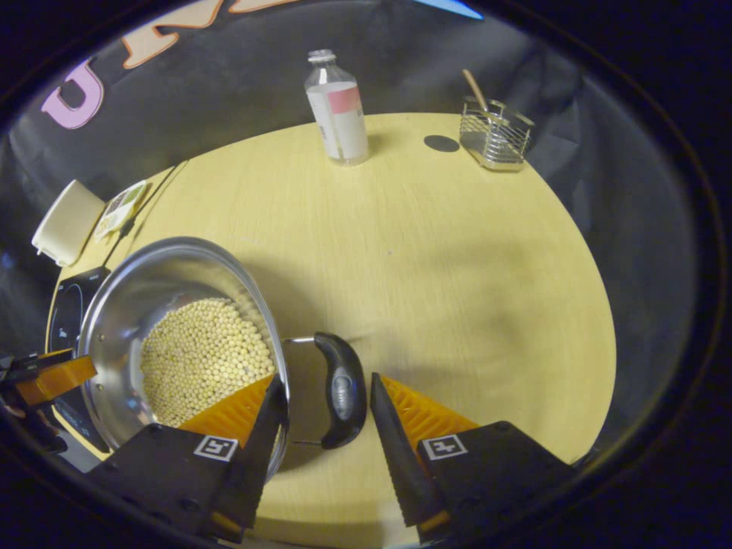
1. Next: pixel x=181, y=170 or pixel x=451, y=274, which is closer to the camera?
pixel x=451, y=274
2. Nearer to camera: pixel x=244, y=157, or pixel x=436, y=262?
pixel x=436, y=262
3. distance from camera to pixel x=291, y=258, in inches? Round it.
around 10 in
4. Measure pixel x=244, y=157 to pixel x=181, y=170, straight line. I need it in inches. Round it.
around 7 in
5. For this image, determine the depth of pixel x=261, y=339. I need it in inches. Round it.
around 7 in
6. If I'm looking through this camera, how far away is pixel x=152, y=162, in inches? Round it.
around 14 in
